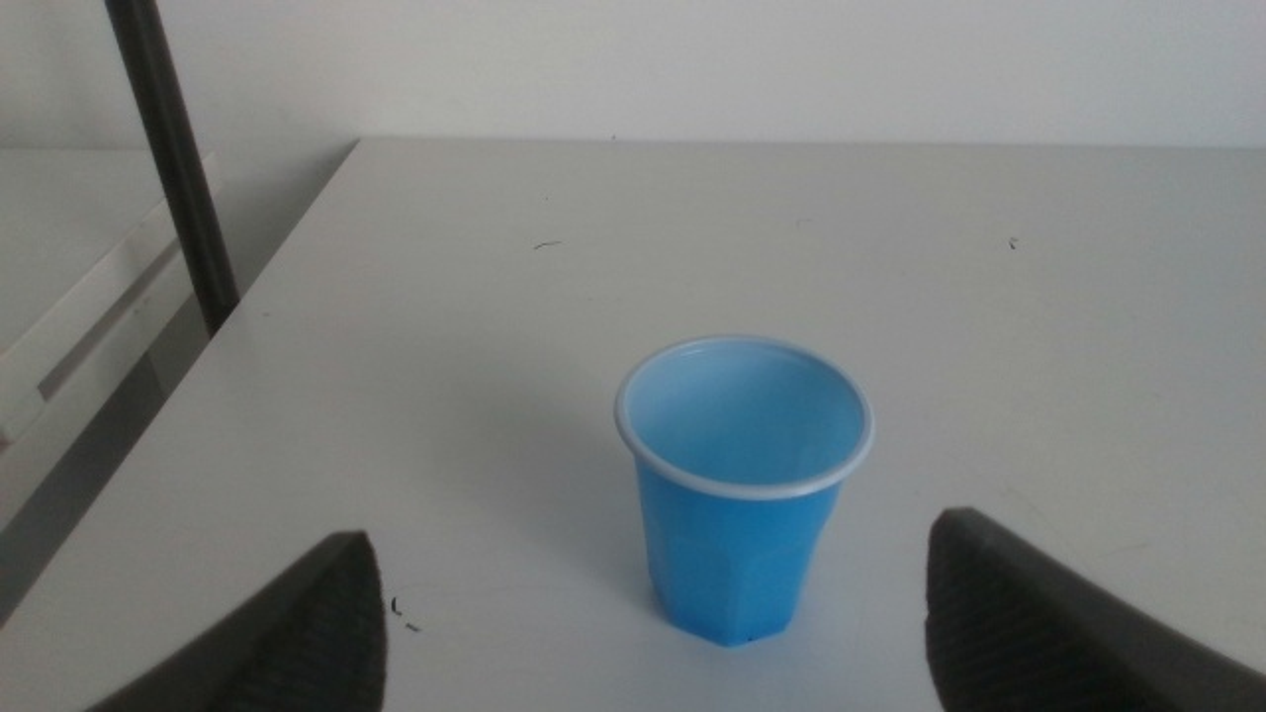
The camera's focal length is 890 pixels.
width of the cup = 3 inches.
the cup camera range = 12 inches.
